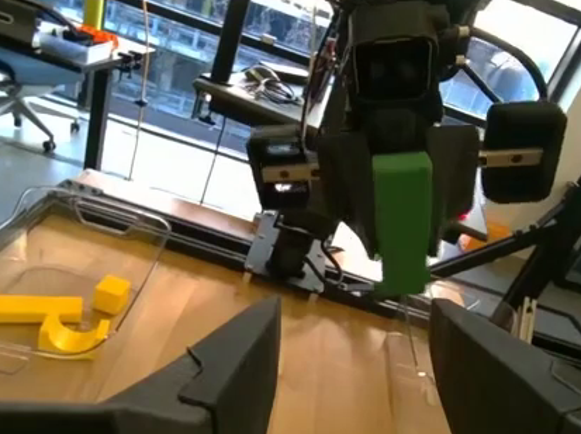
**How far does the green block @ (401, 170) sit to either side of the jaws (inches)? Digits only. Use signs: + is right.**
1.3

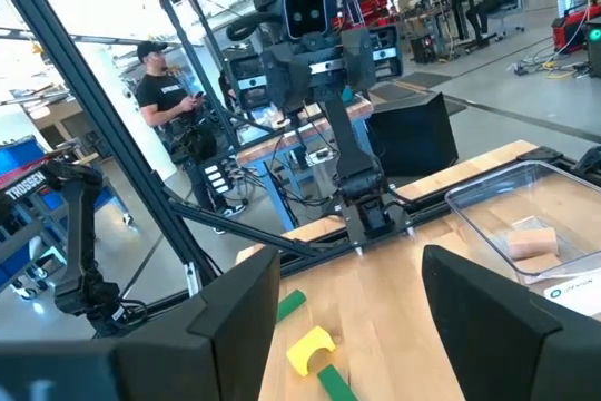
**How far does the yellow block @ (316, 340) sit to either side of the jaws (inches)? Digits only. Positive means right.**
-0.8

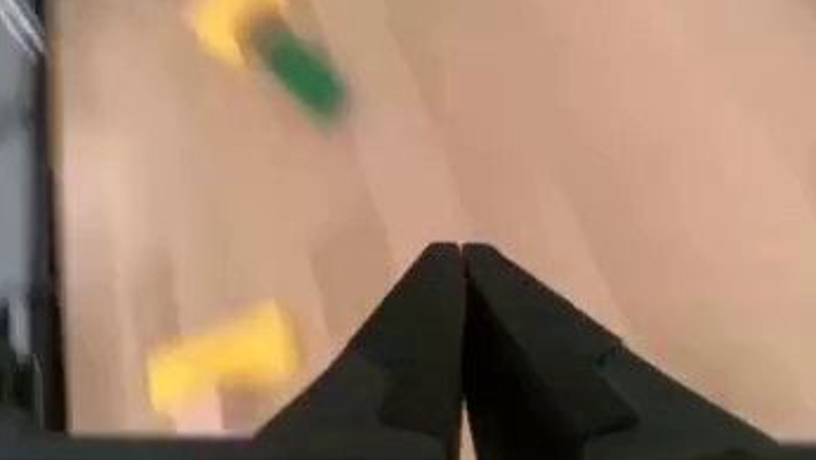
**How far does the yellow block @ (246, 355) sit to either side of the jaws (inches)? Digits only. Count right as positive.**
-3.3

